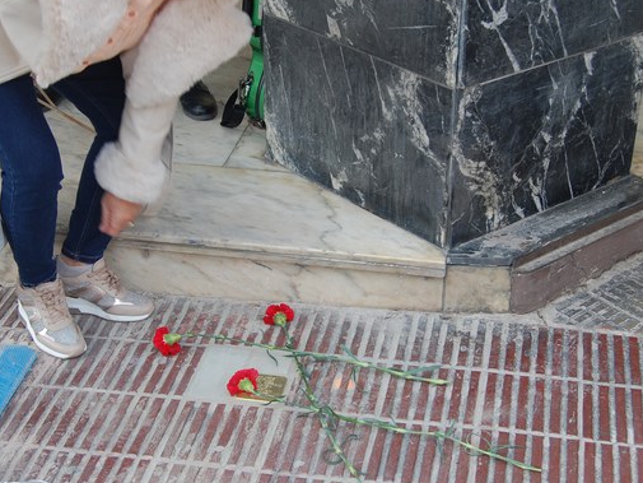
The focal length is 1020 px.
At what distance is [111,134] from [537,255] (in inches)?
51.6

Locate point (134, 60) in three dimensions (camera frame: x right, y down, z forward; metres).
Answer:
(-0.45, -0.43, 2.43)

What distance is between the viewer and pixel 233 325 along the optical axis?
10.2ft

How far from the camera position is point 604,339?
300 centimetres

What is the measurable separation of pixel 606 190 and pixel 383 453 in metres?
1.32

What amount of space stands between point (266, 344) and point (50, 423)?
2.14ft

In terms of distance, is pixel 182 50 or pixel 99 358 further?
pixel 99 358

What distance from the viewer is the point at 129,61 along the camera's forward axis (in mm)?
2450

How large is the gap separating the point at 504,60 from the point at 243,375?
1140 millimetres

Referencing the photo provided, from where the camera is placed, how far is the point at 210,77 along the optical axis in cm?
428

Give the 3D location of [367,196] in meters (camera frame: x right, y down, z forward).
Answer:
(0.15, -0.14, 3.31)

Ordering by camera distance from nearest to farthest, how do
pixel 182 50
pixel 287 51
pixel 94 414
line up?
1. pixel 182 50
2. pixel 94 414
3. pixel 287 51

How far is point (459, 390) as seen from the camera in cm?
281

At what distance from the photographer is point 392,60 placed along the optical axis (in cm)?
297

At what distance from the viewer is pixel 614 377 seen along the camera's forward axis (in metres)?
2.84

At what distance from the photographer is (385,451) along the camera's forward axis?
261cm

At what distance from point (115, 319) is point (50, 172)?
65 cm

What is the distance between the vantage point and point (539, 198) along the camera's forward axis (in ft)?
10.6

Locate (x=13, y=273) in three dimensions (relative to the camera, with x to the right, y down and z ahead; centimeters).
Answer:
(-101, 10, 332)

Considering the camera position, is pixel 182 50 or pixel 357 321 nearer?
pixel 182 50

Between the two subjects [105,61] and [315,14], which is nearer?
[105,61]

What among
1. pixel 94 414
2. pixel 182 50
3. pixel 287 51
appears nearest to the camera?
pixel 182 50

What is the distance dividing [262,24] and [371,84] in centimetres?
54
